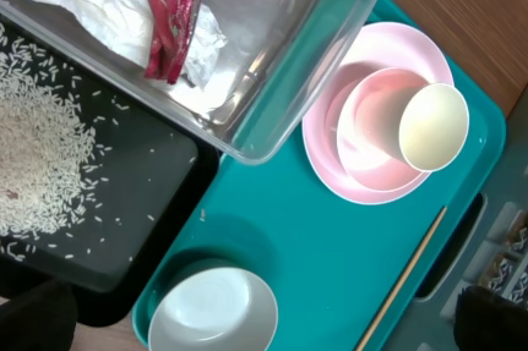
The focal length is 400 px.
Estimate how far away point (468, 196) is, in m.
0.487
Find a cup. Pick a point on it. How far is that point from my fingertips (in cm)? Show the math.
Where the fingertips would meet: pixel (263, 300), depth: about 9.5 cm
Cup: pixel (411, 118), depth: about 33.4 cm
Ahead = object depth - fingertip depth = 33.4 - 9.5 = 23.9 cm
Right of the fingertips: about 12.1 cm
Down from the fingertips: about -6.9 cm
Total distance = sqrt(ahead^2 + right^2 + down^2) = sqrt(23.9^2 + 12.1^2 + (-6.9)^2) = 27.7 cm
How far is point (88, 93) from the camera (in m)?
0.327
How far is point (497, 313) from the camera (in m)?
0.079
